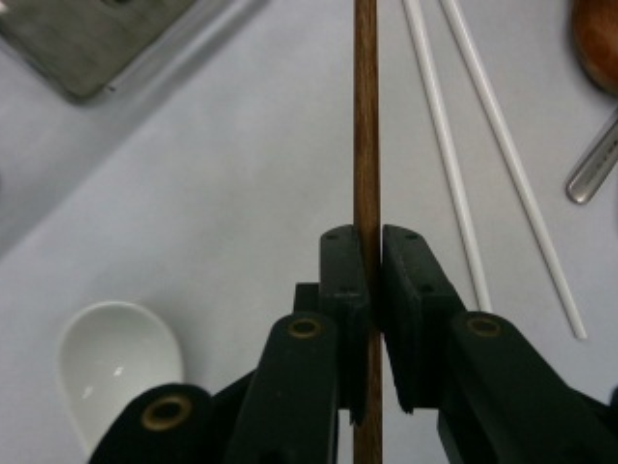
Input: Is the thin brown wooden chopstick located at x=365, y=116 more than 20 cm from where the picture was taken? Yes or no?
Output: no
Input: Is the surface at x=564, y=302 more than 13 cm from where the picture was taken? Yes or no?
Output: yes
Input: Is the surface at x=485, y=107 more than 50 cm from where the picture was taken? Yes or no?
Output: no
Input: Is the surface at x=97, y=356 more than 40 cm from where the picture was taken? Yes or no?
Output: no
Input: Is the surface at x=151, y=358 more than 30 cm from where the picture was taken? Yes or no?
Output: no
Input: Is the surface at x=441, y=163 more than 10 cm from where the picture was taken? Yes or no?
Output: yes
